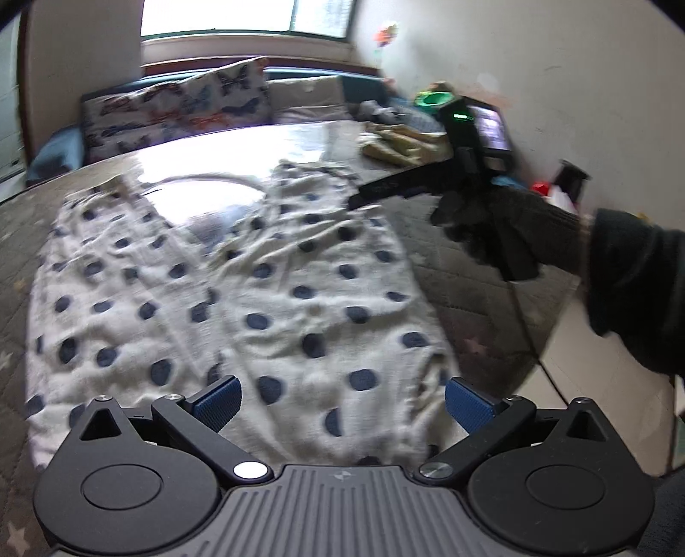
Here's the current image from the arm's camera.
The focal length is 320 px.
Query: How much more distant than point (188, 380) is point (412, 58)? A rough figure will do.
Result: Point (412, 58) is 174 cm farther back.
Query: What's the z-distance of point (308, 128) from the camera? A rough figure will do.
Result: Around 78 cm.
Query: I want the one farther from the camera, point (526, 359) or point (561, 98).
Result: Point (561, 98), by depth.
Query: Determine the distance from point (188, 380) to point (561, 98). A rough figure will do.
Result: Best guess: 216 cm.
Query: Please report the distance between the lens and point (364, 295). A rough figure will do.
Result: Around 30 cm.
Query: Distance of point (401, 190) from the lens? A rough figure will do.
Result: The depth is 30 cm.
